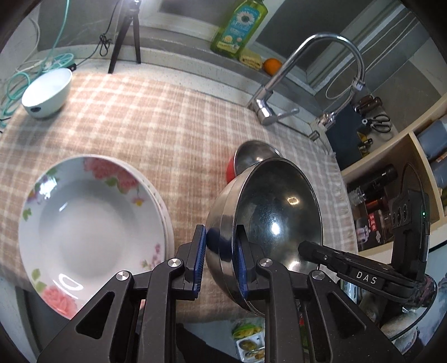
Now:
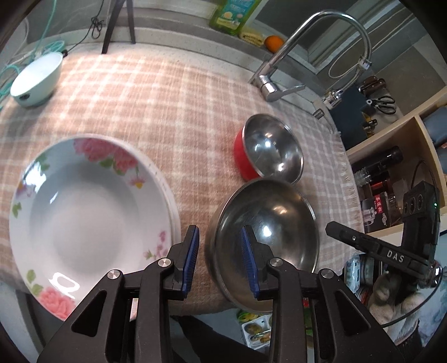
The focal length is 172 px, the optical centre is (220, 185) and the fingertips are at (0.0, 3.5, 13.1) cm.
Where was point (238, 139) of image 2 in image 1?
[231, 163]
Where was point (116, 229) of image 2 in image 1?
[117, 240]
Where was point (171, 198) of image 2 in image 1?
[166, 217]
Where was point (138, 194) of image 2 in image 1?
[138, 211]
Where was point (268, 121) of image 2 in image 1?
[261, 146]
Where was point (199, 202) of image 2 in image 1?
[192, 220]
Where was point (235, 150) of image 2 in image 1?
[227, 173]
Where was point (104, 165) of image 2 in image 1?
[108, 183]
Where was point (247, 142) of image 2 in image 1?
[238, 166]
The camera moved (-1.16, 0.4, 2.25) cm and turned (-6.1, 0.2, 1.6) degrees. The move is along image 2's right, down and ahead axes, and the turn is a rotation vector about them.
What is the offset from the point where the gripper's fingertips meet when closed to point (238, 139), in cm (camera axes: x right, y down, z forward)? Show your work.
Same point in image 1: (231, 163)
Lens distortion: small
With the camera's turn undone = (231, 163) rotated by (6.1, -0.2, -1.6) degrees = (230, 144)
Parallax in x = 230 - 238 = -8 px, too small to triangulate
Estimated depth: about 22.0 cm
Right of the camera: about 2.4 cm
Down from the camera: about -6.0 cm
Offset = (right, down, depth) - fingertips = (2.4, -6.0, 22.0) - (0.0, 3.5, 13.1) = (2.4, -9.5, 8.9) cm
If I closed now, would that point be between the fingertips? no
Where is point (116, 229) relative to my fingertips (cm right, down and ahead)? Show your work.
Same point in image 1: (117, 240)
Lens distortion: too large to triangulate
Estimated depth: about 13.9 cm
Right of the camera: about -10.0 cm
Down from the camera: about 4.3 cm
Offset = (right, down, depth) - fingertips = (-10.0, 4.3, 13.9) - (0.0, 3.5, 13.1) = (-10.0, 0.8, 0.8) cm
If I closed now, would that point be between the fingertips? no
